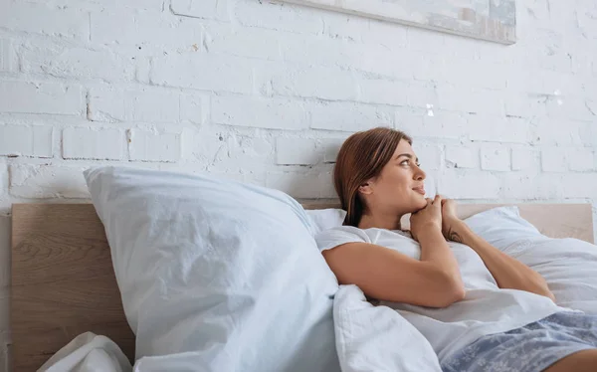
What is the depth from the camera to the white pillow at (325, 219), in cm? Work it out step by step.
Edge pixels: (306, 212), (345, 212)
Physical span across the view ≈ 9.6 cm
Span in pixels = 345 - 306 = 39 px
Focal length ≈ 530 px
Depth = focal length * physical span / span in pixels = 530 * 9.6 / 39 = 130.5 cm
